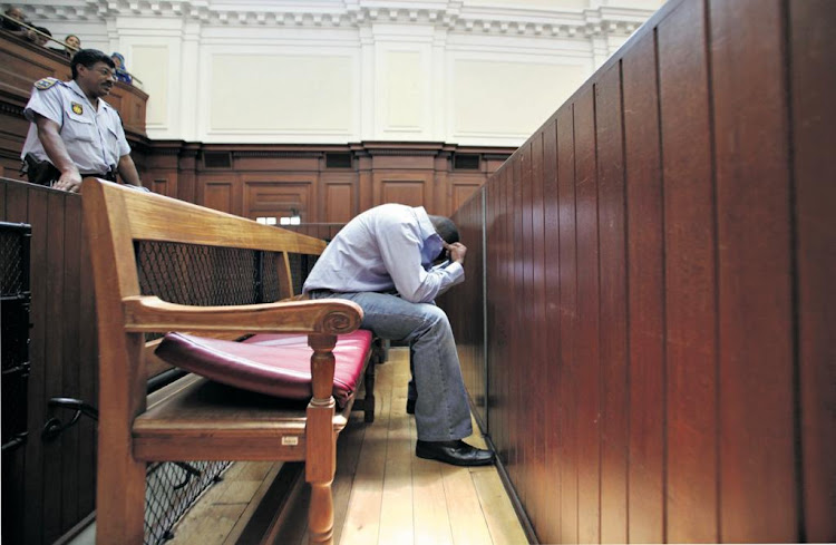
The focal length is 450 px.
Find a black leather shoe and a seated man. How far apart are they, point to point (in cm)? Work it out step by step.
Black leather shoe: pixel (454, 453), depth: about 165.8 cm
Seated man: pixel (408, 311), depth: about 163.5 cm
Offset across the image: about 54.8 cm
Depth offset = 165.8 - 163.5 = 2.3 cm
Total distance = sqrt(offset across the image^2 + depth offset^2) = sqrt(54.8^2 + 2.3^2) = 54.8 cm
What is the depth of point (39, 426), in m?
1.187
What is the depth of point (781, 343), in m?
0.551
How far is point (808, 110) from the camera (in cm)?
53.1
